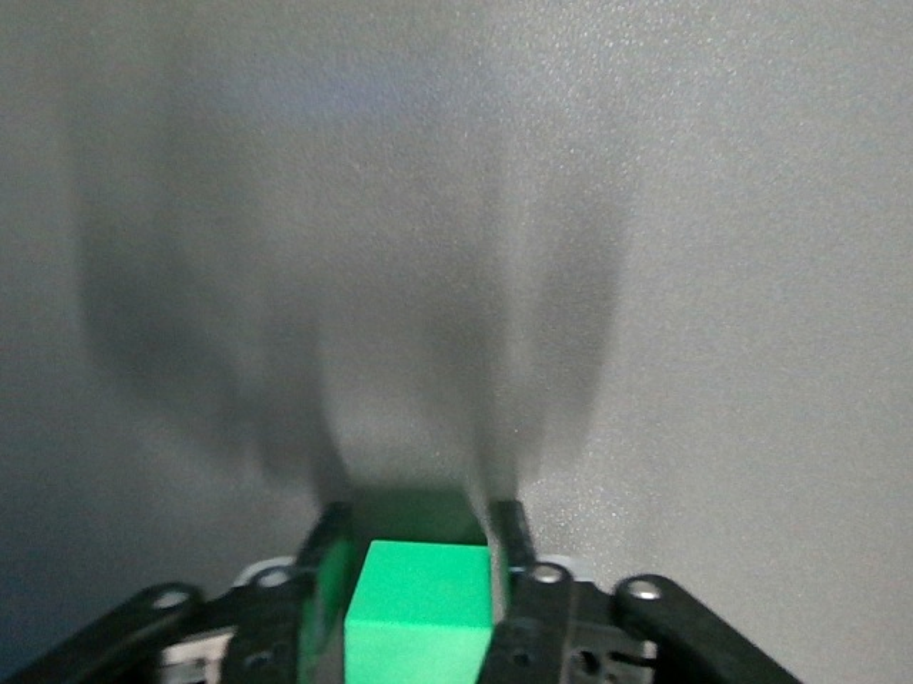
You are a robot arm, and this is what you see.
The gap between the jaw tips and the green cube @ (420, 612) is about 4.2cm.
